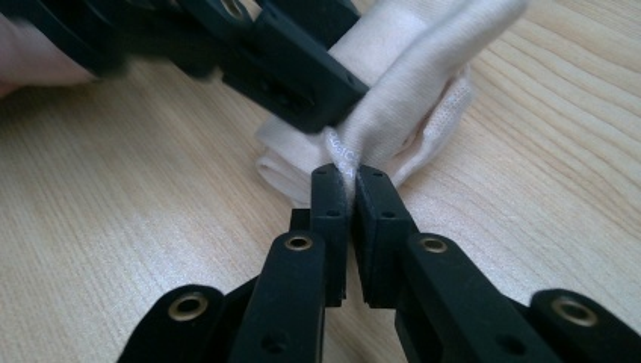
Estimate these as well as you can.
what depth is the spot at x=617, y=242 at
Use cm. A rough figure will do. 10 centimeters
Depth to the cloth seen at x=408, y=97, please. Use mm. 87 millimeters
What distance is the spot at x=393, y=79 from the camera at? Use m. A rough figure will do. 0.09 meters
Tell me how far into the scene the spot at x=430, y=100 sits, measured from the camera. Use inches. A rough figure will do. 4 inches
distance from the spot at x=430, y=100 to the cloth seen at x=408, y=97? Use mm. 7 millimeters
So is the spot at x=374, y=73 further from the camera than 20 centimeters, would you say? no
